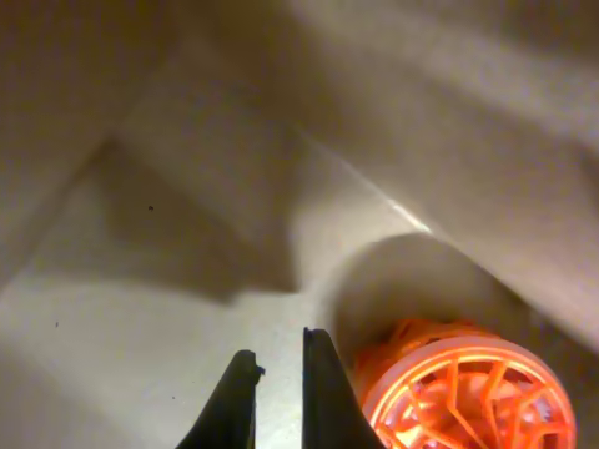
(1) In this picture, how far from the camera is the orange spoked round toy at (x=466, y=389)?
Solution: Approx. 10.2 cm
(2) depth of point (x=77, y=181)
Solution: Approx. 10.7 cm
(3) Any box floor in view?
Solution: Yes
